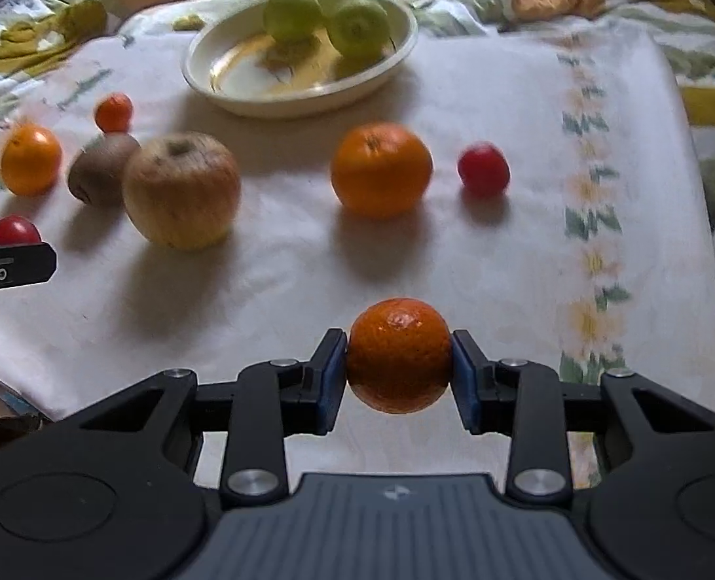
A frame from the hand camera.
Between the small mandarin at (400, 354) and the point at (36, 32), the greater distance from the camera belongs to the point at (36, 32).
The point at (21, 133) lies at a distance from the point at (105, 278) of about 161 millimetres.
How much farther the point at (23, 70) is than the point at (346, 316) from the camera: 572 millimetres.
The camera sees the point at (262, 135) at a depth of 339 millimetres.
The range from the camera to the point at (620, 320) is 228 millimetres.
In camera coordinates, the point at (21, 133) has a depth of 308 millimetres.
